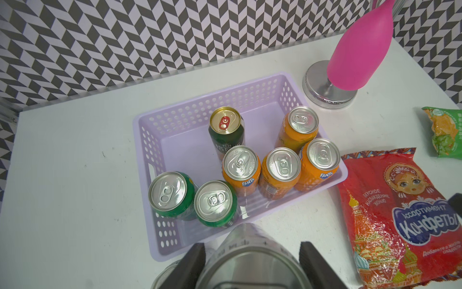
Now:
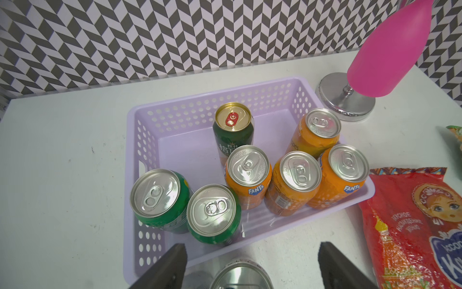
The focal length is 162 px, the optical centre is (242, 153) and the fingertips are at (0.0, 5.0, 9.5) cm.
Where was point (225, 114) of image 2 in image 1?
[218, 118]
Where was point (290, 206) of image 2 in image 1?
[277, 192]
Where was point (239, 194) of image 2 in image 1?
[235, 187]
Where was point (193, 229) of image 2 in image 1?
[200, 217]
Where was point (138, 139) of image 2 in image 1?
[145, 144]
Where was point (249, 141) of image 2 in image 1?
[241, 140]
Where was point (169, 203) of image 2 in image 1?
[179, 199]
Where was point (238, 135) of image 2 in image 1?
[230, 136]
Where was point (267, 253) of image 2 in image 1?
[263, 230]
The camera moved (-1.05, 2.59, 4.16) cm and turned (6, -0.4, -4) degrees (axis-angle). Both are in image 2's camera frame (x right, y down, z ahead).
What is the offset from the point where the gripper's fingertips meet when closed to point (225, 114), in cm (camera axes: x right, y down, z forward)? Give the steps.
Same point in image 1: (218, 118)
Lens distortion: small
Without the rotation = (218, 118) rotated by (-6, 0.4, 4) degrees = (221, 134)
Parallax in y = 134 − 114 = 20 px
Pixels from centre = 134 − 153 = -19 px
Depth = (focal length × move down − pixels from centre × move ahead) / parallax = (162 × 2.59 − (-19) × 4.16) / 20 = (419.58 − (-79.04)) / 20 = 498.62 / 20 = 24.9 cm
Right of the camera ≈ -2.6 cm
Down from the camera ≈ -5.6 cm
From the fingertips = (right, down, depth) − fingertips = (-2.6, -5.6, 24.9) − (0.0, 5.0, 9.5) = (-2.6, -10.6, 15.4) cm
If I closed now, would that point be between the fingertips? no
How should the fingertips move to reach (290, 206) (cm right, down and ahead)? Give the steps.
Same point in image 1: (277, 192)
Lens distortion: small
Without the rotation = (277, 192) rotated by (-6, 0.4, 4) degrees = (276, 213)
Parallax in x = 276 − 290 = -14 px
Pixels from centre = 276 − 242 = 34 px
Depth = (focal length × move right − pixels from centre × move ahead) / parallax = (162 × (-1.05) − 34 × 4.16) / (-14) = (-170.1 − 141.44) / (-14) = -311.54 / (-14) = 22.3 cm
Right of the camera ≈ 6.5 cm
Down from the camera ≈ 6.7 cm
From the fingertips = (right, down, depth) − fingertips = (6.5, 6.7, 22.3) − (0.0, 5.0, 9.5) = (6.5, 1.7, 12.8) cm
If I closed now, would that point be between the fingertips? no
